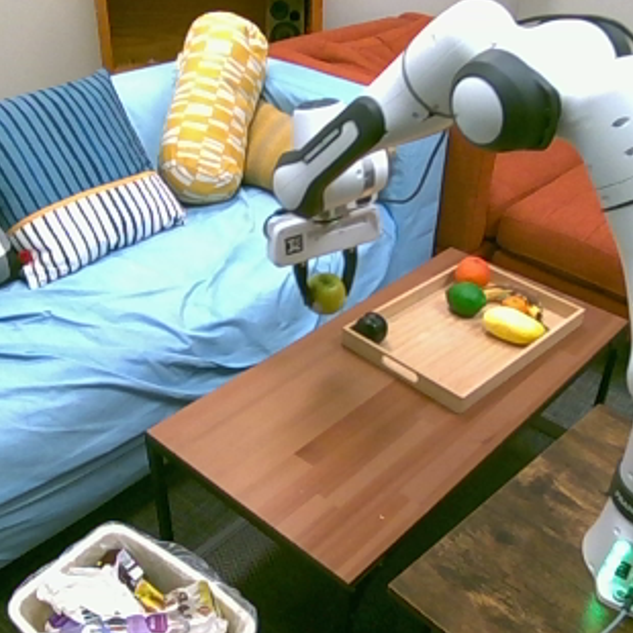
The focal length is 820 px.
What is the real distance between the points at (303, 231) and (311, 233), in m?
0.016
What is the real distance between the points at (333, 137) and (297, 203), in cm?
12.4
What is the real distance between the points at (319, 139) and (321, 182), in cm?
5.7
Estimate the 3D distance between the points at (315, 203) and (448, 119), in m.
0.227
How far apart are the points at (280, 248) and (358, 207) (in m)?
0.141
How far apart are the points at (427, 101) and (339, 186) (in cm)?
21.3
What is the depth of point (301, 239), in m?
1.314
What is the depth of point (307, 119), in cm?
120.4
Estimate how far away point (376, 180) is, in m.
1.183
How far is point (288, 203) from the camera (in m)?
1.155
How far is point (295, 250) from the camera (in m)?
1.318
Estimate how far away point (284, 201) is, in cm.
116.1
